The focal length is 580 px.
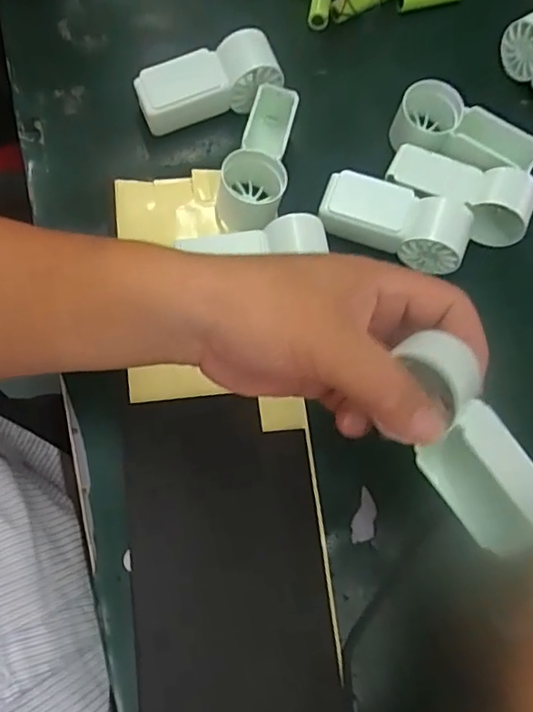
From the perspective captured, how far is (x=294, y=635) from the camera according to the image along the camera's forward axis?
12.43 inches

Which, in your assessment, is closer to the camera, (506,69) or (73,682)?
(73,682)

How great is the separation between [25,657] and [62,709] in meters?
0.03

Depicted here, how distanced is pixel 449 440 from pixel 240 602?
6.42 inches

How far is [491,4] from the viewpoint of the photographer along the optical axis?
468 mm

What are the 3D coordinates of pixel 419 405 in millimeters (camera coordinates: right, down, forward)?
(60, 20, 232)

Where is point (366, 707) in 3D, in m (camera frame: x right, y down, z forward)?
(0.052, 0.186, 0.298)

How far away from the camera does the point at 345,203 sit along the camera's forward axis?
0.37 m

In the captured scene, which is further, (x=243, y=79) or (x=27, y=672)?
(x=243, y=79)

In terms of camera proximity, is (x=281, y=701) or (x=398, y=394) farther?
(x=281, y=701)

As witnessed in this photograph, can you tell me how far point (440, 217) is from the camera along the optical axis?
0.36 meters

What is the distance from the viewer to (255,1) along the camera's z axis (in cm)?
45.6

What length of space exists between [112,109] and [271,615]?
0.34 metres

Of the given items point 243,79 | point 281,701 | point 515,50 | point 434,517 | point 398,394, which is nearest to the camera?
point 398,394

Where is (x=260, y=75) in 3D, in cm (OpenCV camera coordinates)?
(-0.5, -17.6, 38.3)

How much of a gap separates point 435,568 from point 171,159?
32.0 centimetres

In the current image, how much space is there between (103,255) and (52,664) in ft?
0.67

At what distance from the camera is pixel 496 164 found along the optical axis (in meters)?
0.39

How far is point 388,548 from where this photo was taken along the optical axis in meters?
0.33

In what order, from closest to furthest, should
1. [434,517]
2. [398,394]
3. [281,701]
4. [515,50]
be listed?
[398,394], [281,701], [434,517], [515,50]

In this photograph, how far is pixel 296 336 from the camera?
225 mm

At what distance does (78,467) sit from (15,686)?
0.12m

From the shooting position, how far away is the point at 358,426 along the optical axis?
0.877ft
